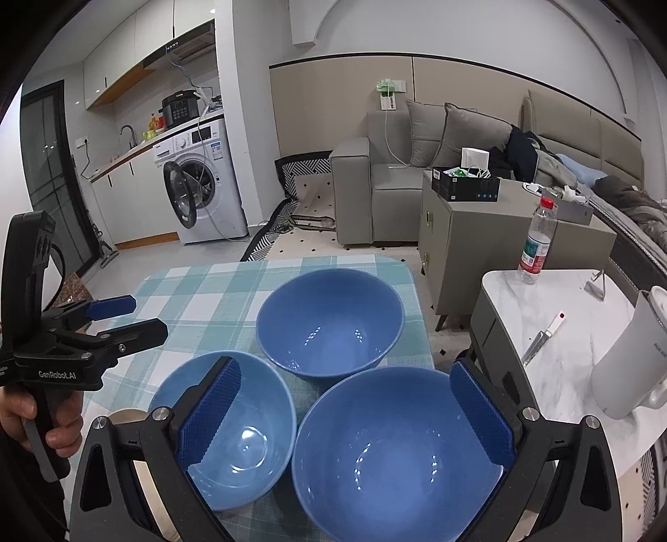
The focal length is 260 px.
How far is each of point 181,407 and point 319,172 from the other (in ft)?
6.615

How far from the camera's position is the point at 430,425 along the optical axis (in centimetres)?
21.4

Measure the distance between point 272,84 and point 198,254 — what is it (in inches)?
54.82

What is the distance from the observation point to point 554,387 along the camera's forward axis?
321 mm

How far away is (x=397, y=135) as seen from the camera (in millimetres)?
1473

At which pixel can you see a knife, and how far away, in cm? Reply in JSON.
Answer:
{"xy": [542, 338], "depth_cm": 40.4}

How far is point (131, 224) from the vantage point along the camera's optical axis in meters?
1.704

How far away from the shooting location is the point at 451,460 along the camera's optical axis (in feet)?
0.600

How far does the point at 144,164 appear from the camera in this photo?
1.333m

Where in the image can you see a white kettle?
(633,358)

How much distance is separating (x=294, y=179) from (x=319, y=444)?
2.009 meters

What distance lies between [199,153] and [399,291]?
1534 mm

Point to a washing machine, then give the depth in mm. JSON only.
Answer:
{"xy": [200, 187], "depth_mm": 1341}

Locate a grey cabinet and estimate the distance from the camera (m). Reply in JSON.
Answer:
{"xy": [479, 233], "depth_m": 0.607}

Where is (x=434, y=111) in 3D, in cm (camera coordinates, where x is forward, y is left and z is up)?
(122.3, -54.6, 109.3)

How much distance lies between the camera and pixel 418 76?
1.280 m

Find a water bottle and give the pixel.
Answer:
[537, 246]

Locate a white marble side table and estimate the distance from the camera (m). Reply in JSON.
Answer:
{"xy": [562, 333], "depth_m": 0.407}

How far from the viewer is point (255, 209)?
5.071 feet

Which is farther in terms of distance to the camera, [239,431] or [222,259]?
[222,259]

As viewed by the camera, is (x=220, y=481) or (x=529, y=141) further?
(x=529, y=141)

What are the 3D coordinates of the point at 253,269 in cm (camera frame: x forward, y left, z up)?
(52.2, 19.7, 4.2)

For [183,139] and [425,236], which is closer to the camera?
[425,236]
